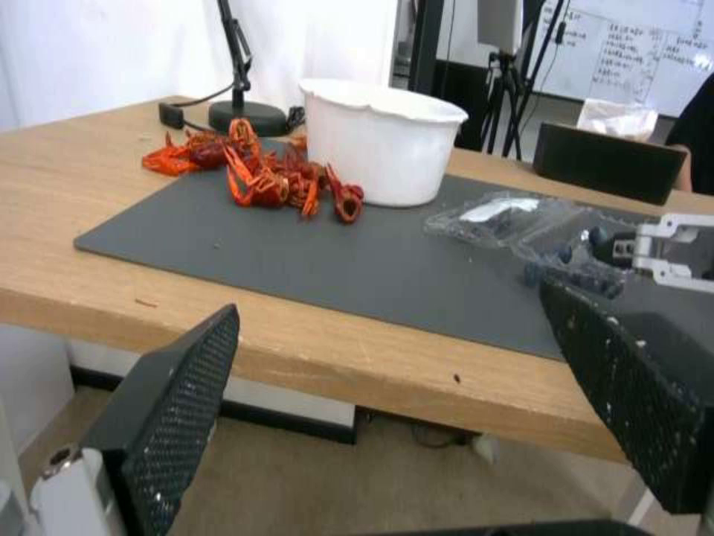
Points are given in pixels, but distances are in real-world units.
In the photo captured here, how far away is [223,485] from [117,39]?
2.913 ft

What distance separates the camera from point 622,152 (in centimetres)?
65.4

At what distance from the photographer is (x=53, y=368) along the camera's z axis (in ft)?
3.610

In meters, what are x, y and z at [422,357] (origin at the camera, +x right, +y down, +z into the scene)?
(0.045, 0.044, 0.250)

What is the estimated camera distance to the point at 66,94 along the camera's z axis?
2.879 feet

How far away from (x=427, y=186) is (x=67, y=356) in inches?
51.67

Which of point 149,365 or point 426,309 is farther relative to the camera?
point 426,309

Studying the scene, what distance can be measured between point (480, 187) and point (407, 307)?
14.03 inches

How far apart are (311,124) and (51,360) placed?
3.723 feet

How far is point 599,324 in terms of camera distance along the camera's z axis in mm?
92

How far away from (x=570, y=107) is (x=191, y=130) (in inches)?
101.30

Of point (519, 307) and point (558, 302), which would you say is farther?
point (519, 307)

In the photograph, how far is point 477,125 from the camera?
2.535 meters

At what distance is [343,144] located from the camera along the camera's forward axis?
0.424 metres

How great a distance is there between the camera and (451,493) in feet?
3.555

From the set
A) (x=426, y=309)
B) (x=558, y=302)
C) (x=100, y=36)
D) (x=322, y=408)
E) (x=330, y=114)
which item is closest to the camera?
(x=558, y=302)

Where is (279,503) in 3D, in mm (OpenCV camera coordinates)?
(-213, 478, 992)

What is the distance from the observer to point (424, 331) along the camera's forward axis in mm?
272

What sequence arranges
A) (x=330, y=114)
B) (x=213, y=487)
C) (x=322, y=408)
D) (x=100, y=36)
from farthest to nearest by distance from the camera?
(x=322, y=408), (x=213, y=487), (x=100, y=36), (x=330, y=114)

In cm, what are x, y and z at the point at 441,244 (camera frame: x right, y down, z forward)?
(9.2, -2.2, 39.3)

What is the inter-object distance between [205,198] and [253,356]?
221 millimetres

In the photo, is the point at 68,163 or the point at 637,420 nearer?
the point at 637,420

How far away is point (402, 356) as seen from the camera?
9.72 inches
